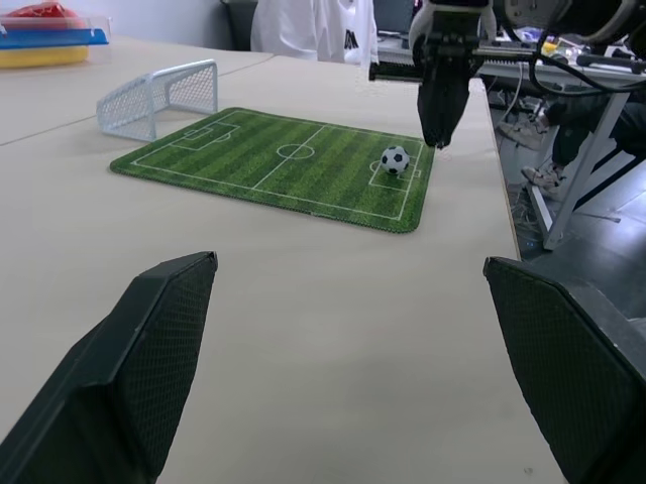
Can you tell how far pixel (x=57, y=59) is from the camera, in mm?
574
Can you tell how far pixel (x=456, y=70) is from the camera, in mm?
290
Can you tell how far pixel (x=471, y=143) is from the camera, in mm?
401
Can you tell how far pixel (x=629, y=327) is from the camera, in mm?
63
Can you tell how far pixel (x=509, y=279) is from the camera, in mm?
92
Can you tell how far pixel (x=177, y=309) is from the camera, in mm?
75
